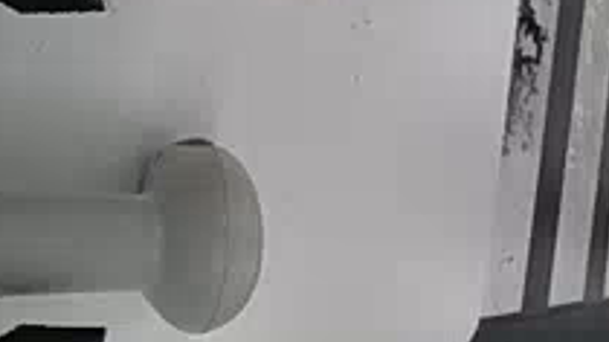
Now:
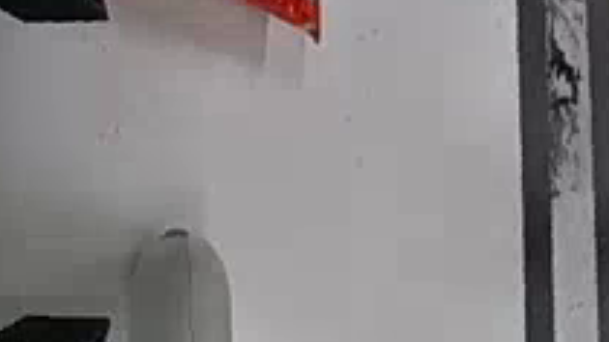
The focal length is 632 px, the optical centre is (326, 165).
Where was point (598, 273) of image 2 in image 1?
[533, 232]
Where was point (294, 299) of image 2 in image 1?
[277, 215]
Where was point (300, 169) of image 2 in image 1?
[299, 77]
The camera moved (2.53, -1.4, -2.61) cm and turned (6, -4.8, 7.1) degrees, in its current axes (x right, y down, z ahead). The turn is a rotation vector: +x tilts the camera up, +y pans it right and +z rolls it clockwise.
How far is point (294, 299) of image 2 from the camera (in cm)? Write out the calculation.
In image 1: (277, 215)
Lens distortion: small
Without the rotation = (277, 215) rotated by (-6, 4.8, -7.1) degrees = (340, 285)
Shift in x = 340 - 294 = 46 px
Pixels from centre = 340 - 326 = 14 px
Depth = (focal length * move right - pixels from centre * move ahead) / shift = (632 * 2.53 - 14 * (-2.61)) / 46 = (1598.96 - (-36.54)) / 46 = 1635.5 / 46 = 35.6 cm
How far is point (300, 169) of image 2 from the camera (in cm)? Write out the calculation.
In image 1: (299, 77)
Lens distortion: small
Without the rotation = (299, 77) rotated by (-6, 4.8, -7.1) degrees = (345, 144)
Shift in x = 345 - 300 = 45 px
Pixels from centre = 345 - 326 = 19 px
Depth = (focal length * move right - pixels from centre * move ahead) / shift = (632 * 2.53 - 19 * (-2.61)) / 45 = (1598.96 - (-49.59)) / 45 = 1648.55 / 45 = 36.6 cm
